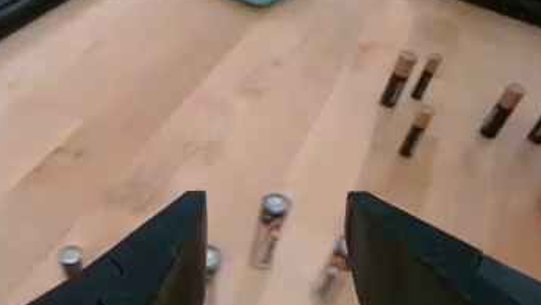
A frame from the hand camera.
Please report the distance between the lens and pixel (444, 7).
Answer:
0.594 meters
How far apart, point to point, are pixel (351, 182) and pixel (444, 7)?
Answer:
0.336 meters
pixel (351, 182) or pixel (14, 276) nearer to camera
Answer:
Pixel (14, 276)
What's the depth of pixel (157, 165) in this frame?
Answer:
0.333 meters
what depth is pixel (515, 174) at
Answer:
0.401 meters
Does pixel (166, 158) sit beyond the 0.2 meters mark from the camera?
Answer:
Yep
